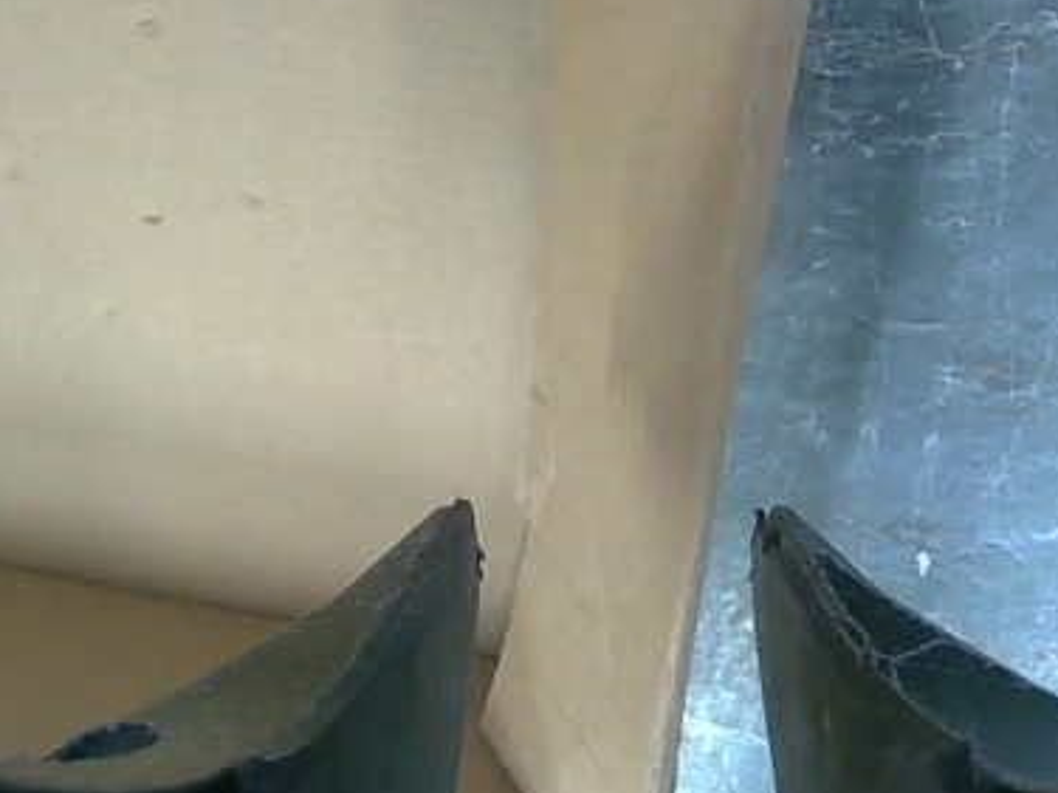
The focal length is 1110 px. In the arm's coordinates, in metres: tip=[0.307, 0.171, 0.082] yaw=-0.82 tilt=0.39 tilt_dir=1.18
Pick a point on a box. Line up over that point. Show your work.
Box: pixel (252, 125)
Spot straight below the gripper: (636, 450)
Gap right in the image ≈ -0.082 m
Gap up in the image ≈ 0.031 m
Image right, in the arm's axes = (cos(yaw), sin(yaw)) = (cos(-0.82), sin(-0.82)) = (0.682, -0.731)
Image up, in the arm's axes = (-sin(yaw), cos(yaw)) = (0.731, 0.682)
Move = gap right × image right + gap up × image up = -0.082 × (0.682, -0.731) + 0.031 × (0.731, 0.682) = (-0.033, 0.081) m
Target = tip + move = (0.307, 0.171) + (-0.033, 0.081) = (0.274, 0.252) m
Length of the move = √((-0.033)² + 0.081²) = 0.087 m
Already lined up (within 0.02 m)? 0.087 ≥ 0.02, so no
